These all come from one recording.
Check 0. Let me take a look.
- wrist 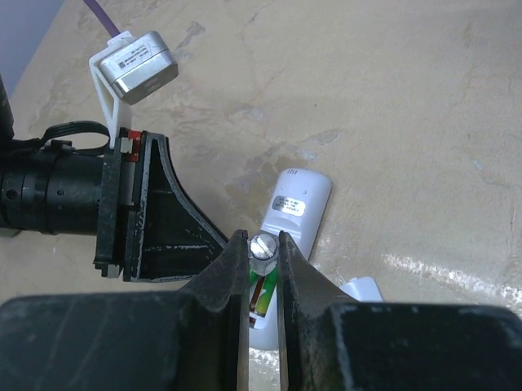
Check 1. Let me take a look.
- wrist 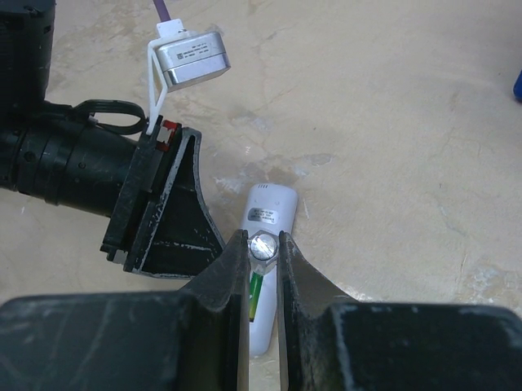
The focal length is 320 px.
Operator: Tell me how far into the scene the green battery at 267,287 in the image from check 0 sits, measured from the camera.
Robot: 236 millimetres
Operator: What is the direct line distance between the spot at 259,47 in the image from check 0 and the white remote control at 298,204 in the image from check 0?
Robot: 199 millimetres
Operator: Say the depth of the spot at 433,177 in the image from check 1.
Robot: 278 millimetres
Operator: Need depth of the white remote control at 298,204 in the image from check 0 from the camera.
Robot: 247 millimetres
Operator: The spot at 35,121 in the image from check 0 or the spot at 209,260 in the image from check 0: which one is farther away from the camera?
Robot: the spot at 35,121 in the image from check 0
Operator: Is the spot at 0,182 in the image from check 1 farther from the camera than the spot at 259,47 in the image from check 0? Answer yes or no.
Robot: no
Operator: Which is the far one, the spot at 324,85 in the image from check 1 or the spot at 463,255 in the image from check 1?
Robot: the spot at 324,85 in the image from check 1
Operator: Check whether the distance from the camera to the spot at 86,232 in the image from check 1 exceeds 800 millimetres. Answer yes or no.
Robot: no
